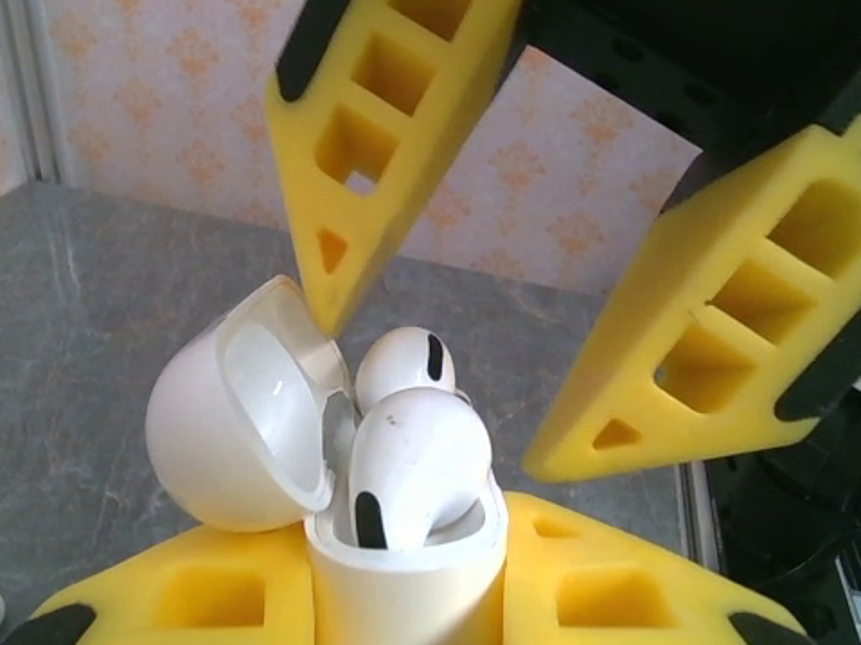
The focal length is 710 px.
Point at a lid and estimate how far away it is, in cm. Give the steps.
Location: (238, 412)
Opposite edges: (195, 340), (322, 509)
Span in the image = √((322 - 195)² + (509 - 340)²) = 211 px
Physical span ≈ 2.3 cm
Distance = focal length × physical span / span in the image = 710 × 2.3 / 211 = 7.7 cm
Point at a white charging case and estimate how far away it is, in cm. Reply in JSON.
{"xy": [405, 591], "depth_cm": 6.9}
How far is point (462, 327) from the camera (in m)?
0.634
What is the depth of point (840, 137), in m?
0.087
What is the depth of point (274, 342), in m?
0.088
